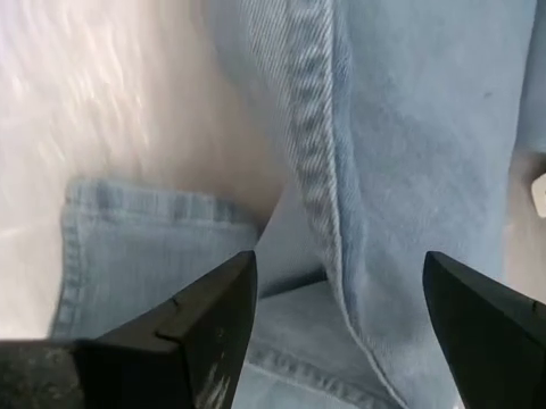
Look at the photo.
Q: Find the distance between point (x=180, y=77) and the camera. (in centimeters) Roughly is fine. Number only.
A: 20
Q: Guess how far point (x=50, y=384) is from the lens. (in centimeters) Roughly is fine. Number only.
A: 4
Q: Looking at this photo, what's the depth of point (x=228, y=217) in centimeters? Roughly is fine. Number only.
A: 21
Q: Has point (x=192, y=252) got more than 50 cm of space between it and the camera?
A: nope
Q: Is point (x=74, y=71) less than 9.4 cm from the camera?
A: nope
